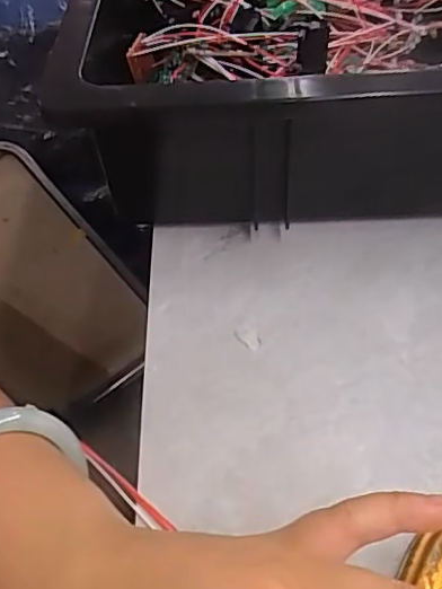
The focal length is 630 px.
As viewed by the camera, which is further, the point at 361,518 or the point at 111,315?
the point at 111,315

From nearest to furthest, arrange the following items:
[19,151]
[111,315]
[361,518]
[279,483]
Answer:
[361,518] < [279,483] < [19,151] < [111,315]

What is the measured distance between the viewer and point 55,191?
779mm

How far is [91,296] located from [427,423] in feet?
2.052

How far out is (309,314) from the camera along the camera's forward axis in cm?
29.2

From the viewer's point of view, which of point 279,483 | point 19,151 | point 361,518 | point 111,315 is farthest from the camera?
point 111,315

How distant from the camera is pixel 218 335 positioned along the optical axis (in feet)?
0.937

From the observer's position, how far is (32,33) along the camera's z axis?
61.8 centimetres

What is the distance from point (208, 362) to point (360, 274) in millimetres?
87

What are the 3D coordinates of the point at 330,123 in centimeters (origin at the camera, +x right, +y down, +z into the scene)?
(4.5, -7.0, 25.3)

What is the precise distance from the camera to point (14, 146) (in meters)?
0.743

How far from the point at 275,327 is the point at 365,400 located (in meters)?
0.050

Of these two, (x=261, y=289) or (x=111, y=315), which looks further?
(x=111, y=315)

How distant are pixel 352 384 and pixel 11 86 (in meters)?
0.563

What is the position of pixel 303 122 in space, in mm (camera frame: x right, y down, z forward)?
(33, -70, 250)

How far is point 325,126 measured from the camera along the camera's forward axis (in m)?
0.255

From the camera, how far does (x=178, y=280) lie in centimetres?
30.5

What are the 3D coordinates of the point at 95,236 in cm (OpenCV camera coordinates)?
(-16.0, -7.5, 79.6)

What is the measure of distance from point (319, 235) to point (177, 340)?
0.092 meters

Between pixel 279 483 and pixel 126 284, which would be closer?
pixel 279 483

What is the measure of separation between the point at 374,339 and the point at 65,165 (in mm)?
573

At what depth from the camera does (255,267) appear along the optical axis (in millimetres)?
308

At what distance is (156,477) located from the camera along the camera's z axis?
0.248 m
